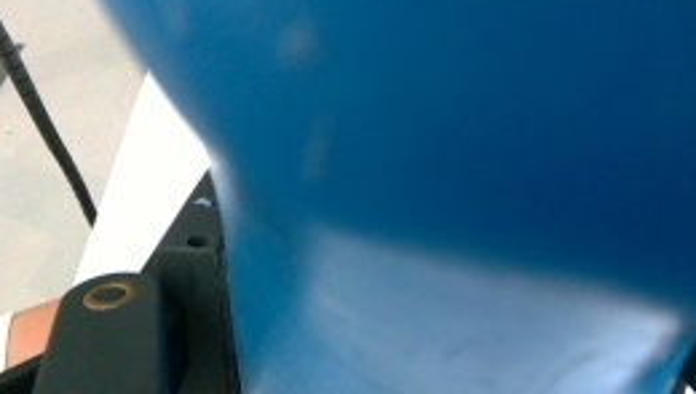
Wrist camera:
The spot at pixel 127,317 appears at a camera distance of 0.071 m.
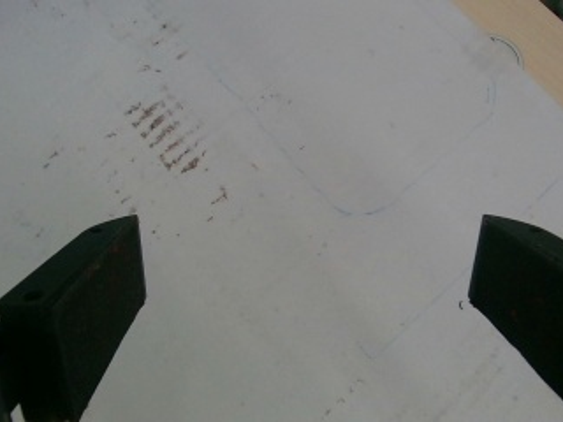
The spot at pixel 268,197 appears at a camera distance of 0.287 m.
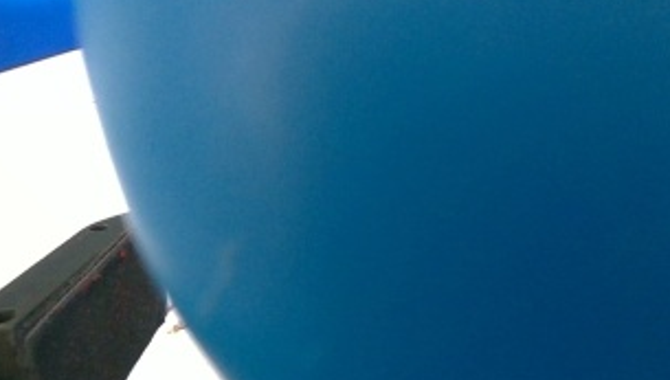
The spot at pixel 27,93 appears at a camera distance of 0.310 m.
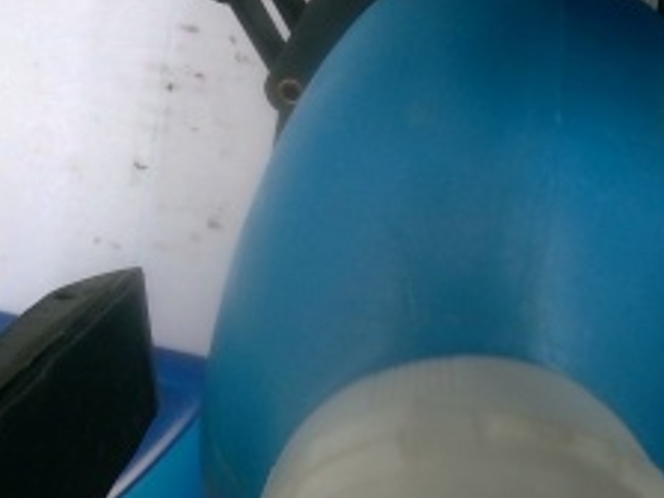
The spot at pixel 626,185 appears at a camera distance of 0.072 m.
